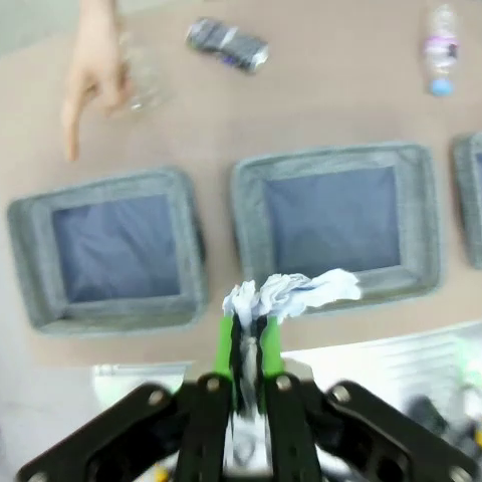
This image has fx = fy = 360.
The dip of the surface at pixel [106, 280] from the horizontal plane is 1°.
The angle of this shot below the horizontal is 83°.
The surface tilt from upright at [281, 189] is 88°.
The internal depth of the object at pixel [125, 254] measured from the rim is 0.078 meters.
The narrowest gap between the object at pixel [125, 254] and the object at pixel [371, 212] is 0.053 meters.
